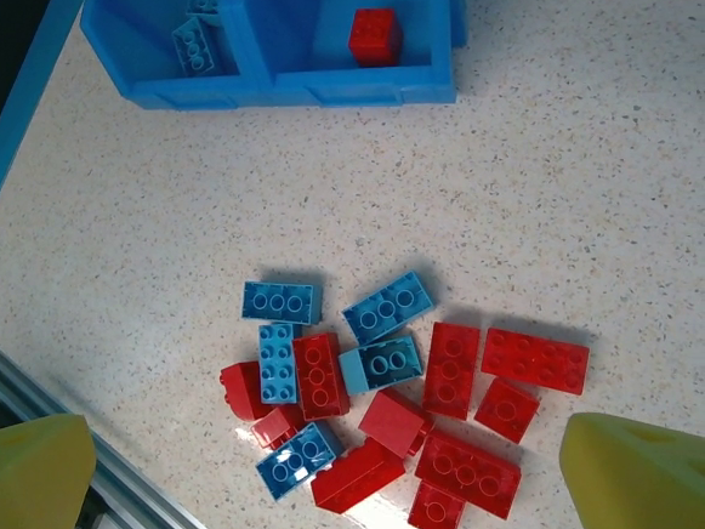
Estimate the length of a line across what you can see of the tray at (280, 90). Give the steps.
True size ≈ 31.6 cm
Edge pixels: (86, 37), (466, 37)
Size in pixels = 466 - 86 = 380 px
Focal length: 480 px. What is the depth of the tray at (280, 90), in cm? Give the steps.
Distance from the camera = focal length * true size / size in pixels = 480 * 31.6 / 380 = 39.9 cm
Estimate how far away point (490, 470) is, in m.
0.317
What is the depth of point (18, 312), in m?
0.537
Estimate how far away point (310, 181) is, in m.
0.420
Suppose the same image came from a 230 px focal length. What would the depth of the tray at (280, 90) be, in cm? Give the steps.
Distance from the camera = focal length * true size / size in pixels = 230 * 31.6 / 380 = 19.1 cm
